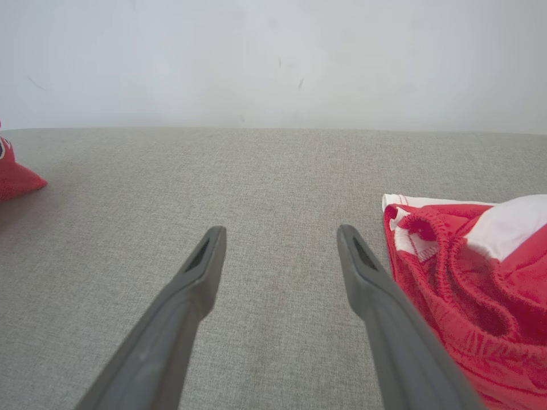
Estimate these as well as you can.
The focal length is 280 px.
Can you measure the spot at 309,18 to the spot at 311,125?
(1) 8.2 cm (2) 17.1 cm
2
Measure how far the spot at 298,101 and the spot at 453,281 are from each other.
(1) 86.9 cm (2) 39.7 cm
2
how far is it the spot at 162,31 to the spot at 67,102
(1) 49.3 cm (2) 30.2 cm
2
Does the spot at 453,281 appear closer to the camera than the spot at 309,18 in this picture?
(1) Yes (2) No
1
Camera distance of the spot at 59,137?
(1) 4.7 cm (2) 9.8 cm (3) 42.3 cm (4) 20.3 cm
3
